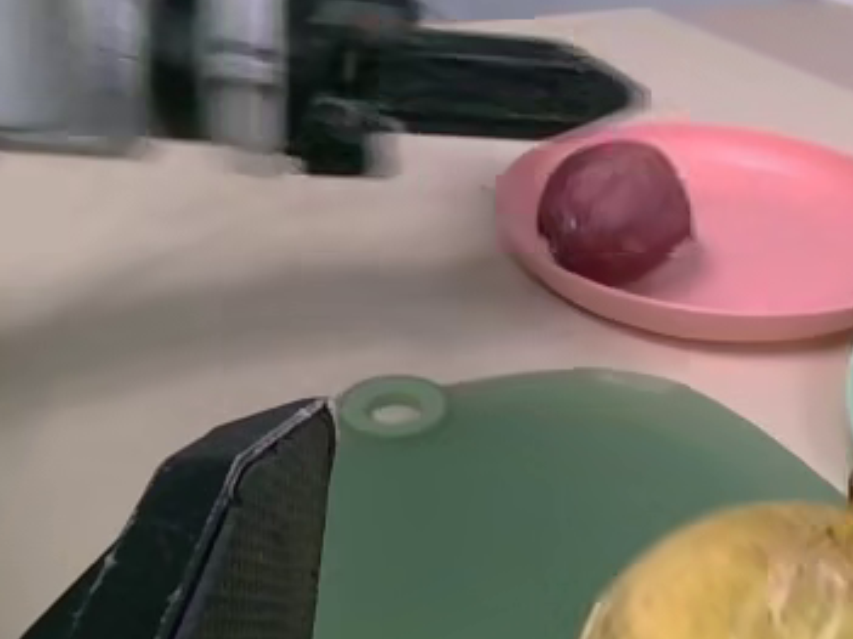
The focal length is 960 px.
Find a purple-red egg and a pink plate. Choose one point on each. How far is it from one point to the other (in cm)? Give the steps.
Purple-red egg: at (613, 207), depth ≈ 38.4 cm
Pink plate: at (803, 251), depth ≈ 42.6 cm
Offset across the image ≈ 8.9 cm
Depth offset = 42.6 - 38.4 = 4.2 cm
Distance = √(offset across the image² + depth offset²) = √(8.9² + 4.2²) = 9.8 cm
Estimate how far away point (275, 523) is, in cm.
8.1
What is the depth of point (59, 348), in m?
0.349
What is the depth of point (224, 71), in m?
0.269
